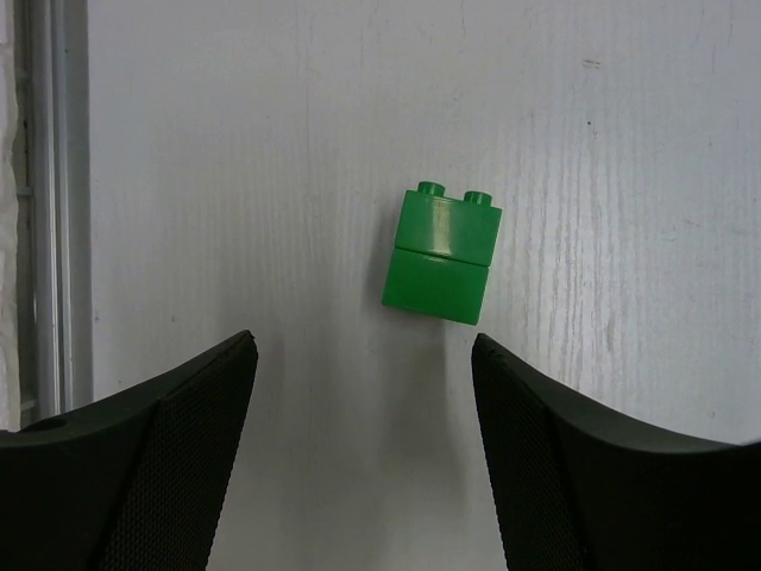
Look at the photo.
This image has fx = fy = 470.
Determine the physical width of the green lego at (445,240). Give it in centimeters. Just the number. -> 3.1
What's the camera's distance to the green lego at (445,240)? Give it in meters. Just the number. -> 0.149
